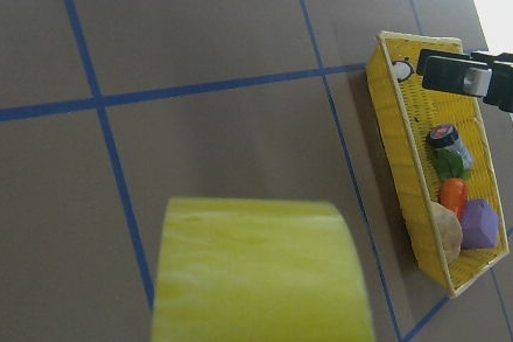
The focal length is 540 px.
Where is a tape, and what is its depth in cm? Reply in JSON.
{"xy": [262, 326], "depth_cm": 11.6}
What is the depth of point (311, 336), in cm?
11.7
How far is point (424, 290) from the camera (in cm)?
84.1
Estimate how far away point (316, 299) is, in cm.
12.2
